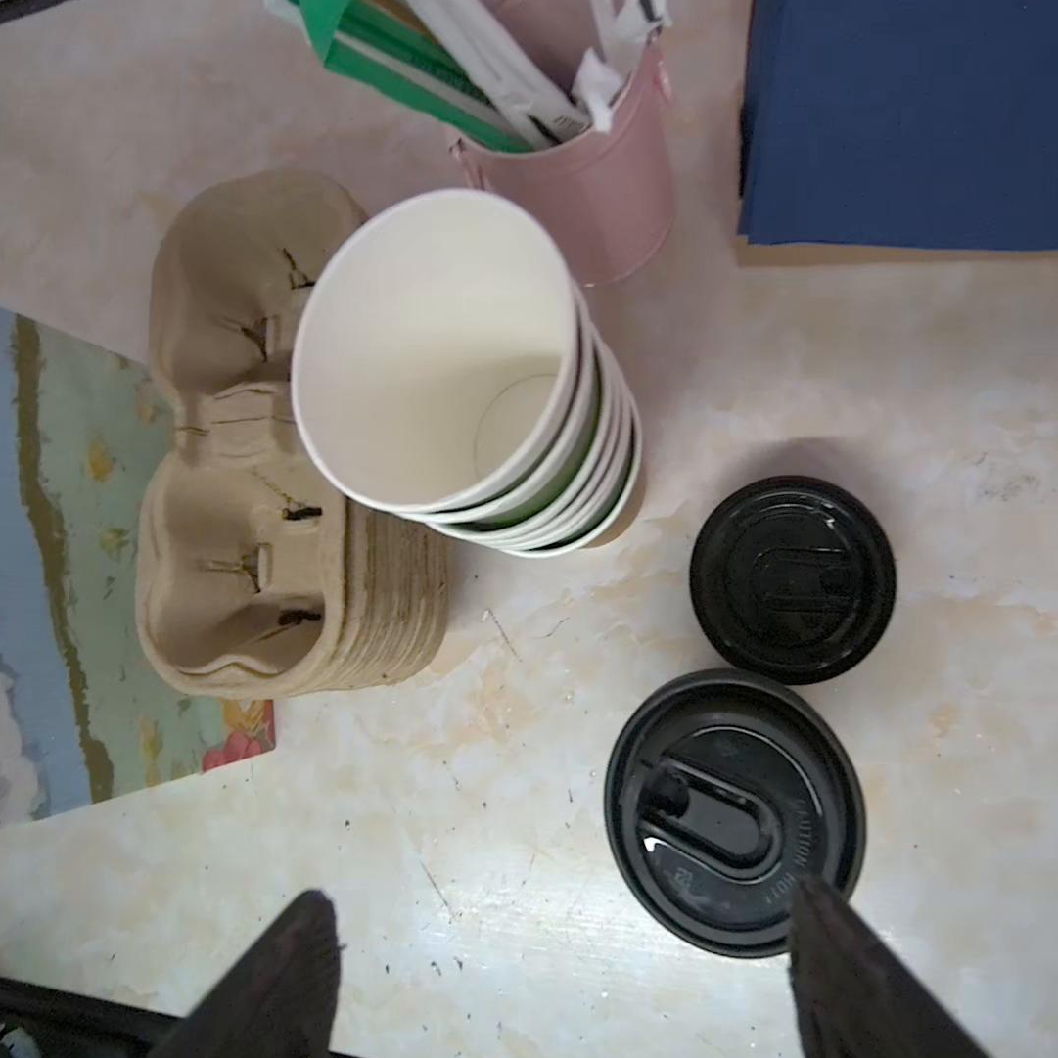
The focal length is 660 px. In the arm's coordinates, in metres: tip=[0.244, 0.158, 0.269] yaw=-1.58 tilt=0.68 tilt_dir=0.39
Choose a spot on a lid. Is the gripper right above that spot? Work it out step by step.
Lid: pixel (735, 795)
Where the gripper would land: (689, 773)
Error right in the picture ≈ 0.015 m
Error up in the picture ≈ -0.006 m
Picture right, in the arm's axes = (cos(yaw), sin(yaw)) = (cos(-1.58), sin(-1.58)) = (-0.009, -1.000)
Picture up, in the arm's axes = (-sin(yaw), cos(yaw)) = (1.000, -0.009)
Move = error right × picture right + error up × picture up = 0.015 × (-0.009, -1.000) + (-0.006) × (1.000, -0.009) = (-0.006, -0.015) m
New position = tip + move = (0.244, 0.158) + (-0.006, -0.015) = (0.238, 0.143) m
Length of the move = √((-0.006)² + (-0.015)²) = 0.016 m
Lined up (within 0.02 m)? 0.016 < 0.02, so yes
